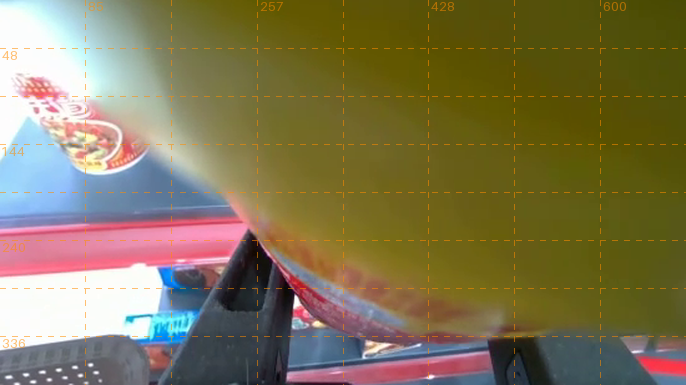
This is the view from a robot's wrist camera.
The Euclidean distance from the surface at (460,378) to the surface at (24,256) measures 64.8 centimetres.
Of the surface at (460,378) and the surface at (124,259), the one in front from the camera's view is the surface at (124,259).
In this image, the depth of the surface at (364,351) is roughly 63.8 centimetres.
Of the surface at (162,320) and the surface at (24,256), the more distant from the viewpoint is the surface at (162,320).
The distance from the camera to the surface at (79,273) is 32.4 centimetres.
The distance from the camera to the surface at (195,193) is 33.4 centimetres.
